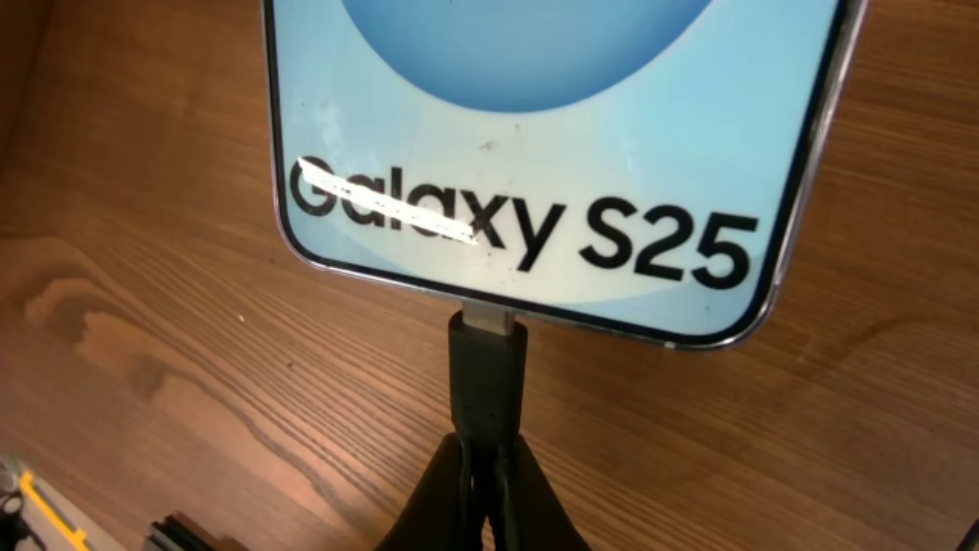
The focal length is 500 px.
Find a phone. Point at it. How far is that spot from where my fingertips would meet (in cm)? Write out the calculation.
Where the fingertips would meet: pixel (483, 456), depth ≈ 9.5 cm
Phone: pixel (545, 153), depth ≈ 6.3 cm
Forward = object depth - fingertip depth = 6.3 - 9.5 = -3.2 cm
Right of the fingertips ≈ 0.8 cm
Down from the fingertips ≈ -5.0 cm
Total distance = √(forward² + right² + down²) = √((-3.2)² + 0.8² + (-5.0)²) = 6.0 cm
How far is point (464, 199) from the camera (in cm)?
6.8
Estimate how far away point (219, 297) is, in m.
0.457
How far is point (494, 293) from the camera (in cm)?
7.0
